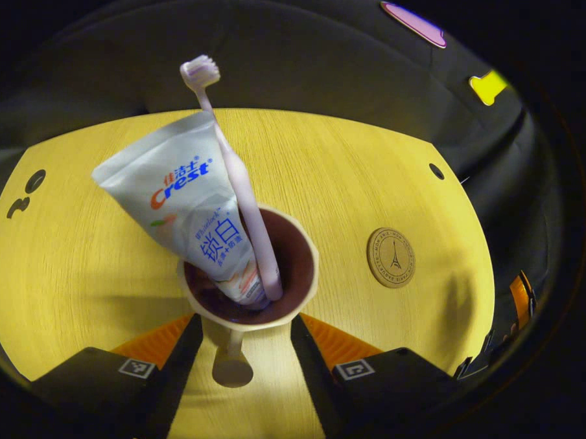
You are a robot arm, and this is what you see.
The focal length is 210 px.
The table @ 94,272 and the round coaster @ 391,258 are 35.5cm apart.
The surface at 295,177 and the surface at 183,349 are 24.3cm apart.
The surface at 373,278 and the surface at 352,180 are 15.8cm apart.
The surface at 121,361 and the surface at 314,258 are 11.7cm apart.
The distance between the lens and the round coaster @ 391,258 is 25.4cm.
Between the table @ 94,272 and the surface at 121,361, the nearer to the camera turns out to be the surface at 121,361.
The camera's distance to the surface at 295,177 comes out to 26.6cm.
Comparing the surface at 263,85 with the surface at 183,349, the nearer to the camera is the surface at 183,349.
